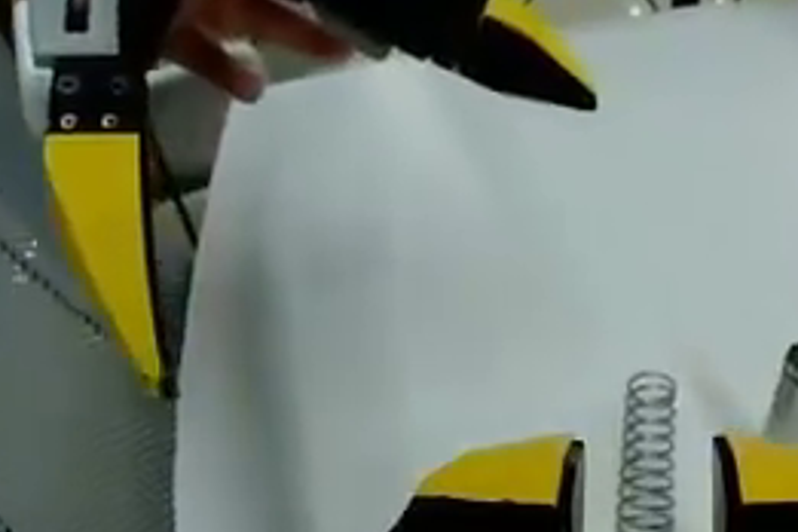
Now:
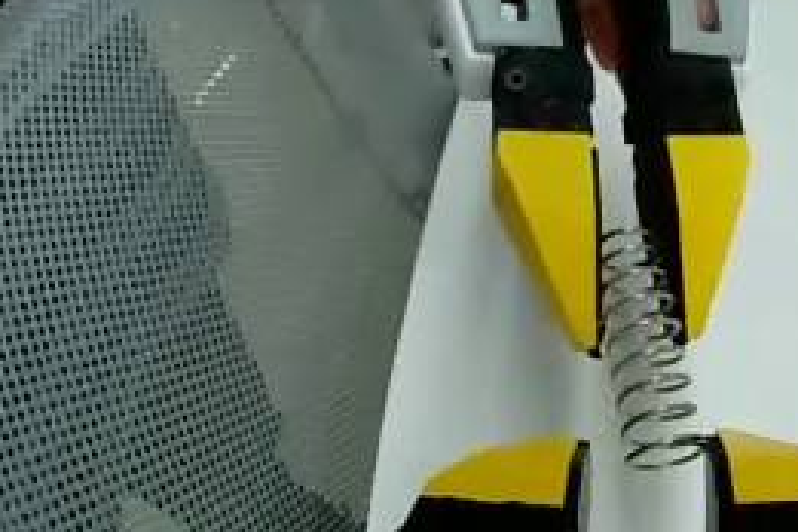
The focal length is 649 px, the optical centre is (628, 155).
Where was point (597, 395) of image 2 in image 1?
out of view
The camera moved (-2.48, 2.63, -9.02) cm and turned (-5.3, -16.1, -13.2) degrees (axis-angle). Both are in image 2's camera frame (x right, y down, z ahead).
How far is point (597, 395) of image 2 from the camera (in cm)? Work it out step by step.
In image 1: out of view, so can't triangulate
Depth ≈ 22.6 cm
